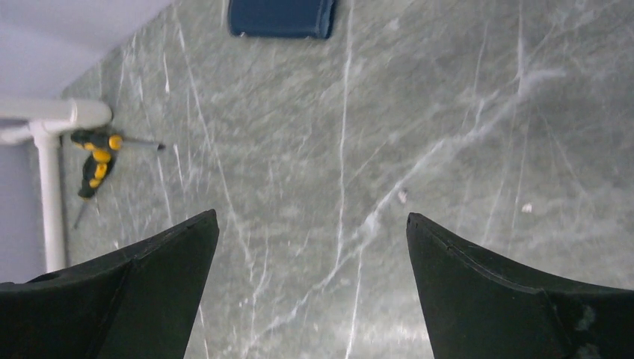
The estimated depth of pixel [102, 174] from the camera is 45.5 cm.
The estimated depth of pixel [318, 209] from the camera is 27.3 cm.
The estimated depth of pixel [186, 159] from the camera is 36.8 cm.
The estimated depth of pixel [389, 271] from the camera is 24.1 cm.
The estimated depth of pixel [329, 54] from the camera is 26.0 cm.
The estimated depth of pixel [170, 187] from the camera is 38.8 cm.
